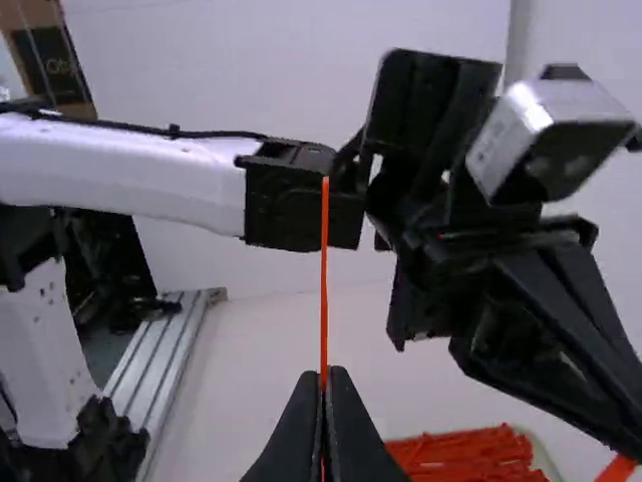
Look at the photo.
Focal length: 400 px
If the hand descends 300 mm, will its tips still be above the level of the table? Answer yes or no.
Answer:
Yes.
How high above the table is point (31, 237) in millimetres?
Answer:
402 mm.
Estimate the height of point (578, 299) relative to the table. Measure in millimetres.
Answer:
411 mm.
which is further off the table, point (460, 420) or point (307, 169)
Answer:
Point (307, 169).
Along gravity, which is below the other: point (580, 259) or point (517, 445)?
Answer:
Point (517, 445).
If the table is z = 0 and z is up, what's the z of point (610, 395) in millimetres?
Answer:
392 mm.
